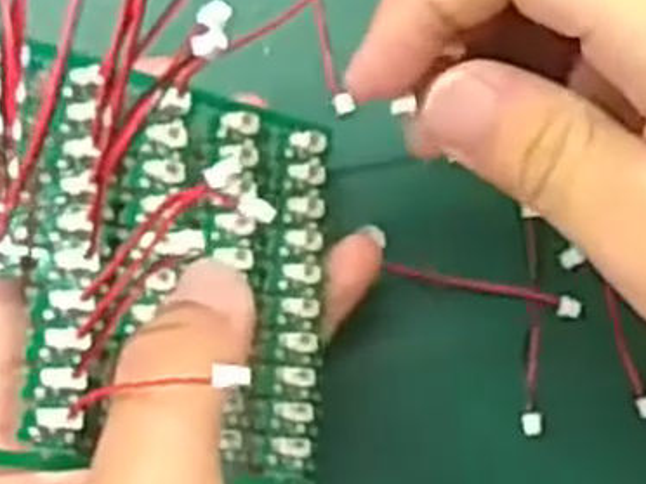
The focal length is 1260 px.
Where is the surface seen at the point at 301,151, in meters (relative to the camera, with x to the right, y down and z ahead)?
(-0.005, -0.020, 0.278)

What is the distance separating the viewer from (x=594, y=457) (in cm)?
30.6

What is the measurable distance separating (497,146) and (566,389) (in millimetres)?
98

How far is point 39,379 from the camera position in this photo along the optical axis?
0.23 meters

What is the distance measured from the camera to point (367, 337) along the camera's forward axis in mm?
310

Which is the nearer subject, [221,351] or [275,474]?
[221,351]

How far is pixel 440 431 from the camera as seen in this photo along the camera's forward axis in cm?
30.5

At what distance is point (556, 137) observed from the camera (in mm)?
223

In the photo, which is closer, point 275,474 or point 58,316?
point 58,316

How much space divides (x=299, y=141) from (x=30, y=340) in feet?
0.26

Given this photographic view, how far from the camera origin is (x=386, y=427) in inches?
11.98

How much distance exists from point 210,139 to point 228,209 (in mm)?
15

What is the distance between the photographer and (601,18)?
8.34 inches

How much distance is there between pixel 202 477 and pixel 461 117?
80 millimetres

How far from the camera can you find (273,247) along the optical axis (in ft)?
0.89

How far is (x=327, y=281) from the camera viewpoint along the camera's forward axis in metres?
0.28

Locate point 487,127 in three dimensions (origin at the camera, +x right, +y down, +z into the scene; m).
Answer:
(0.030, -0.021, 0.230)

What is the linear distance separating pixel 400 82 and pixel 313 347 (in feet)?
0.22

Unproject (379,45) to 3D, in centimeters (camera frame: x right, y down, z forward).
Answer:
(1.0, -3.5, 22.6)
